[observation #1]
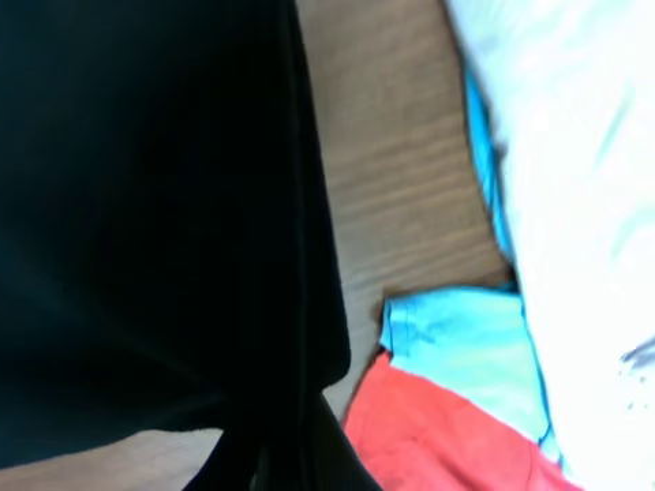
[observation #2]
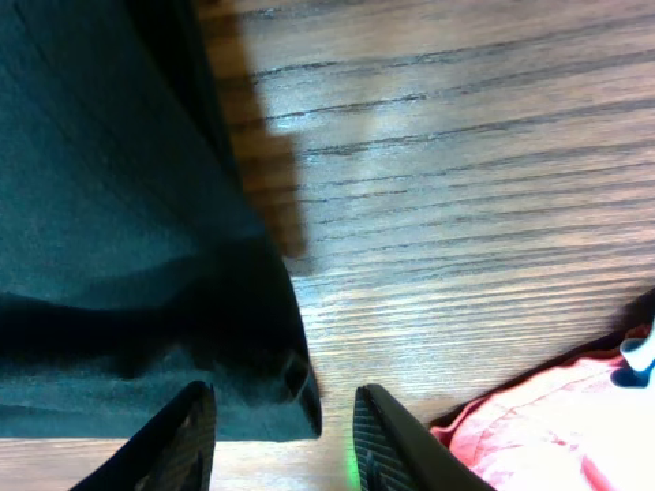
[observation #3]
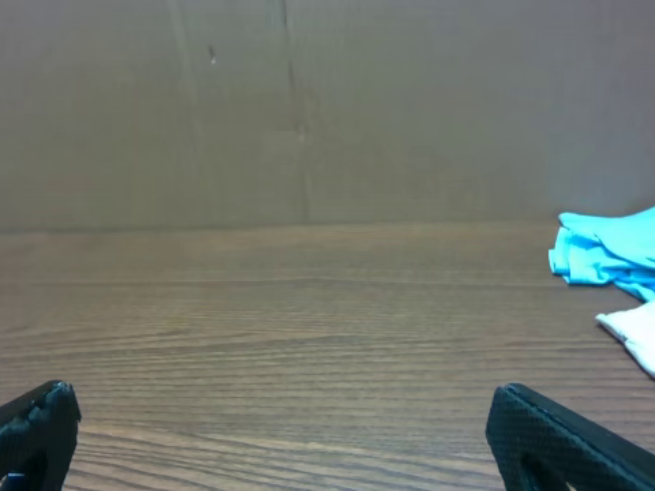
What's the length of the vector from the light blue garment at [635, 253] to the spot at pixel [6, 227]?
approx. 89.1 cm
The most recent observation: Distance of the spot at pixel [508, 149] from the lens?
approx. 57.6 cm
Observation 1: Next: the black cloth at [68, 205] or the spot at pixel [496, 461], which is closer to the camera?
the black cloth at [68, 205]
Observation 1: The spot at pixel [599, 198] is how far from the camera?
approx. 21.7 cm
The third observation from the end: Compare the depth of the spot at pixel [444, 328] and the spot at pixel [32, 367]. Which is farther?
the spot at pixel [444, 328]
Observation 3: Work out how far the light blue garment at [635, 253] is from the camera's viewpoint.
approx. 46.2 cm
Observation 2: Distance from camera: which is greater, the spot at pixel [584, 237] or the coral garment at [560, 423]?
the coral garment at [560, 423]
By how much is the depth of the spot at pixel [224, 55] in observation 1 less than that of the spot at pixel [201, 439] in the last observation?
14.0 cm
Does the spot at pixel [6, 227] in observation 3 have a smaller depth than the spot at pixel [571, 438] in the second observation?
nope
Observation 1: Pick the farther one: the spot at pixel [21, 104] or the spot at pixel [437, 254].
the spot at pixel [437, 254]
